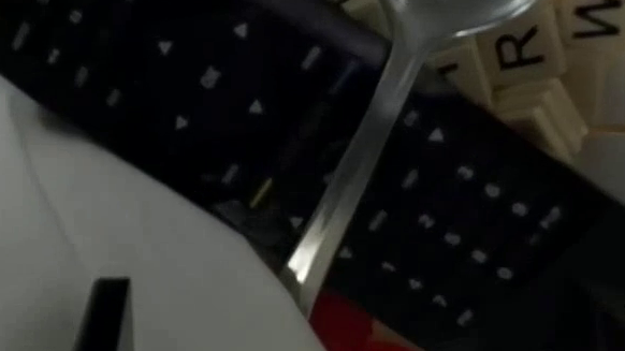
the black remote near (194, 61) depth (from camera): 17.5 centimetres
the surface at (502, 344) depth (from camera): 19.7 centimetres
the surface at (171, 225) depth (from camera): 18.8 centimetres
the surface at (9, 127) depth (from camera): 18.2 centimetres
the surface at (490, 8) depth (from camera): 16.5 centimetres
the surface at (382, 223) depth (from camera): 18.7 centimetres
